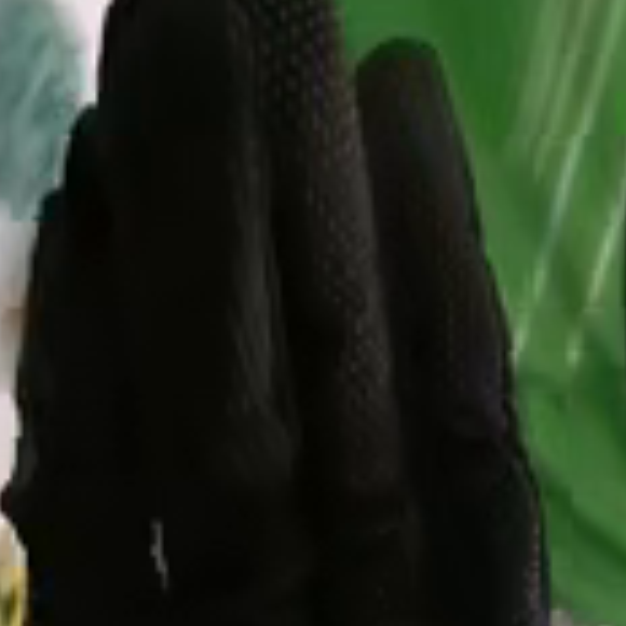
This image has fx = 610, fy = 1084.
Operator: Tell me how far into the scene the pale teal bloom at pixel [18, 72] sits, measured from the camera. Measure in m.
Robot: About 0.211 m from the camera.
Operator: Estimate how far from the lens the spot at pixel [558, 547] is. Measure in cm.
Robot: 142.8 cm.
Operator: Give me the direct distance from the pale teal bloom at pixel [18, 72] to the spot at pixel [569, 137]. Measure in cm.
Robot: Somewhere around 126.0 cm.
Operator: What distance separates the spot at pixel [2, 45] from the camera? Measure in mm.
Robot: Somewhere near 210 mm.
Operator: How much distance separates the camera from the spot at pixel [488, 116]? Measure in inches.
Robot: 51.7 in from the camera.
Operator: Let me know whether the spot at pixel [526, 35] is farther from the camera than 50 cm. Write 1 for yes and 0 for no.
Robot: 1
